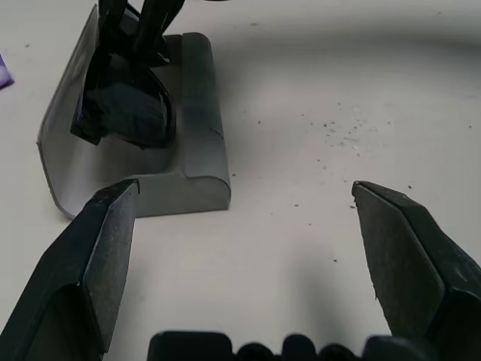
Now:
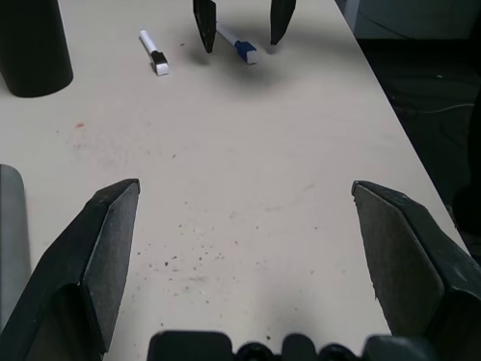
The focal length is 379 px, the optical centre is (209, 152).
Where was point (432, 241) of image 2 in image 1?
on the gripper
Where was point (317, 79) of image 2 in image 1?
out of view
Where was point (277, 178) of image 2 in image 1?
[435, 87]
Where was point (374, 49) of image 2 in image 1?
out of view
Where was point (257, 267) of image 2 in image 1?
[405, 146]
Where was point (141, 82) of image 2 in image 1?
[309, 0]
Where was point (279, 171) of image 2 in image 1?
[438, 83]
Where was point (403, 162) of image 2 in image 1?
out of view
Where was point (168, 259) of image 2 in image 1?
[325, 126]
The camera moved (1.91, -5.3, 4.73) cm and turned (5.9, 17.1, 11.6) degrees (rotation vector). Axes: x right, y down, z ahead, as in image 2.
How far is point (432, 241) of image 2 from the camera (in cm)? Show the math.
Same point in image 1: it moves with the camera, so can't triangulate
Depth: about 8.2 cm
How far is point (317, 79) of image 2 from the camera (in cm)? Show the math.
Same point in image 1: out of view, so can't triangulate
Depth: about 33.4 cm
